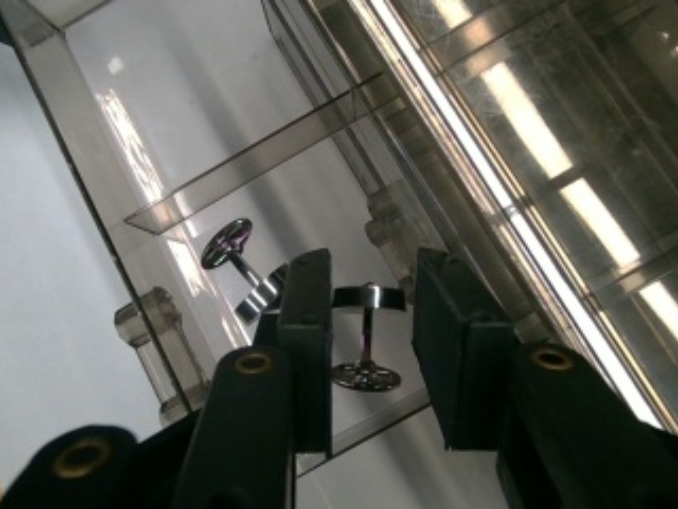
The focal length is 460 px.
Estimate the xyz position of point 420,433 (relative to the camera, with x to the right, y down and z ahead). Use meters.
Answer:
(0.033, 0.071, 0.184)

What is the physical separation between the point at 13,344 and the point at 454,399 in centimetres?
19.8

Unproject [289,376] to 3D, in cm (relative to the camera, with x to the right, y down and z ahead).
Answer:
(-0.7, 1.7, 6.6)

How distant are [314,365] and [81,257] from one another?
16.5 centimetres

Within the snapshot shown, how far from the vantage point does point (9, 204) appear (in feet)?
0.67

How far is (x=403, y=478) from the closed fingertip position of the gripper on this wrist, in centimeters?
10.9

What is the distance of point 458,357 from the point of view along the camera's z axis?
2.93 inches

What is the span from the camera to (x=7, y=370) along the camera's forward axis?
7.59 inches

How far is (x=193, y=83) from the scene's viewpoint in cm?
20.8

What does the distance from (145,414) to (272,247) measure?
0.284 ft

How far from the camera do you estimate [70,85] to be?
0.13m

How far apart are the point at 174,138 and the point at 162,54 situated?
0.04 m

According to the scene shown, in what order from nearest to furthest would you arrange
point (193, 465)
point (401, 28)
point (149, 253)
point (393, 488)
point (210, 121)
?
point (193, 465)
point (401, 28)
point (149, 253)
point (393, 488)
point (210, 121)

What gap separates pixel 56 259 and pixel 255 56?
126mm

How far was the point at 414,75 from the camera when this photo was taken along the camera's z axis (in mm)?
91

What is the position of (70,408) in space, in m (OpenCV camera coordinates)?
(-0.112, 0.064, 0.190)

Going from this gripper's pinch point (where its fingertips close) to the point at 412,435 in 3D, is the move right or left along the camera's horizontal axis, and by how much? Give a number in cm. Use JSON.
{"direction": "right", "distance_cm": 2.2}

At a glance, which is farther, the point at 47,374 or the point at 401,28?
the point at 47,374

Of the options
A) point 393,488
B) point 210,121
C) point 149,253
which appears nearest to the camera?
point 149,253

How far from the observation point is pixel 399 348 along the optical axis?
188 millimetres

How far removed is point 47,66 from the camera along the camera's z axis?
11.6 cm

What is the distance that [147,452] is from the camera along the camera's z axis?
0.197ft

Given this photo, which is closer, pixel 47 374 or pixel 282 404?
pixel 282 404

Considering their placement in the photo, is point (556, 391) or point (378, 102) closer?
point (556, 391)

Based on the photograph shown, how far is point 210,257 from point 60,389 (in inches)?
5.54

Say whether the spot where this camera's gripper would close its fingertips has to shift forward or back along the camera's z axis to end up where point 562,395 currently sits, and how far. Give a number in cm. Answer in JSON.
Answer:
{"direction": "back", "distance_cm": 5.1}

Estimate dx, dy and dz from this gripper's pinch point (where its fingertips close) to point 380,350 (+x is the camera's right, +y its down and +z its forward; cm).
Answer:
(0.9, 3.3, 7.6)
